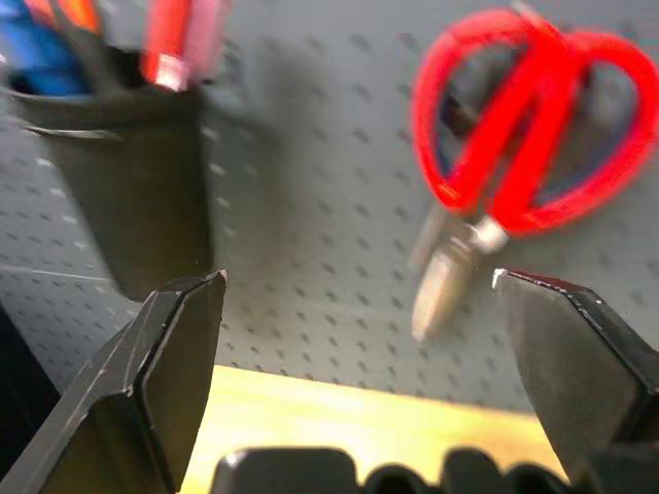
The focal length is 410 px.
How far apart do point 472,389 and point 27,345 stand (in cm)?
47.8

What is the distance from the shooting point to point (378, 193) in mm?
239

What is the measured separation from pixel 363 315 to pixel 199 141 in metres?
0.17

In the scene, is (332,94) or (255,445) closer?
(332,94)

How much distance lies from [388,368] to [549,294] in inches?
10.03

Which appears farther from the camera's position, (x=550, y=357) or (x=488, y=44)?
(x=488, y=44)

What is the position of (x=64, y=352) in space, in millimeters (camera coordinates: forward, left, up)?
(444, 293, -114)

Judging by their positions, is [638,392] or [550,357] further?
[550,357]

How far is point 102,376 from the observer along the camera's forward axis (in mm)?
63

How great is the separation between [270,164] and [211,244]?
60mm

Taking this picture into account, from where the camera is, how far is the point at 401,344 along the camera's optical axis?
304mm

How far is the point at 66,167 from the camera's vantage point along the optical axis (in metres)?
0.17

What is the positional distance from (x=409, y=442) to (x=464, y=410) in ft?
0.18

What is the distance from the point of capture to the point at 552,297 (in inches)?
3.25

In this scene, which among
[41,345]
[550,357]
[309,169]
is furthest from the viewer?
[41,345]

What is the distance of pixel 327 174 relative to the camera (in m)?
0.24

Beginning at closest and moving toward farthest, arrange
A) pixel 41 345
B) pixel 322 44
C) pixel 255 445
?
pixel 322 44 < pixel 255 445 < pixel 41 345

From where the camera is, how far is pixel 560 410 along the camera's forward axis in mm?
79

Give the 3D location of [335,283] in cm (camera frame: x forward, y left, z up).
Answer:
(28.7, -0.4, -2.4)

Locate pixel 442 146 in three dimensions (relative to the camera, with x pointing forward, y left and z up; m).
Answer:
(0.196, -0.055, 0.050)

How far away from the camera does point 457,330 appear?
0.925 feet

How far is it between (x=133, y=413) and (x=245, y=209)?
217 mm

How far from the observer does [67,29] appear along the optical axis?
0.17 m
